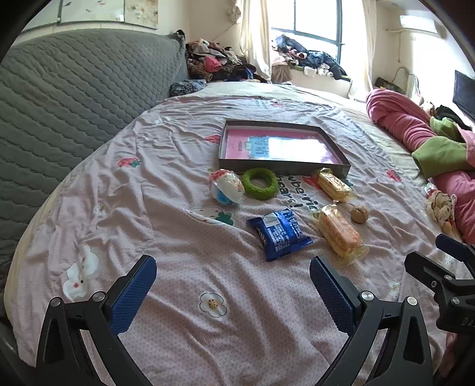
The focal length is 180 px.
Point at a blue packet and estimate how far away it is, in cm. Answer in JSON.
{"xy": [277, 233], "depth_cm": 23.8}
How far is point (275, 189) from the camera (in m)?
0.325
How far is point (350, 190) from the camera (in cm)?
29.4
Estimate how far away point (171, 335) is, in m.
0.155
